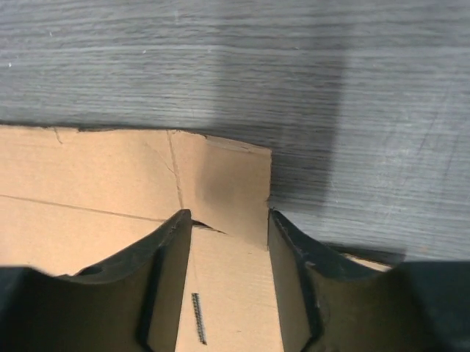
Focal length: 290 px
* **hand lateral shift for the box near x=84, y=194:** 97 millimetres to the left.
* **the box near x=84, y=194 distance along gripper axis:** 34 millimetres.
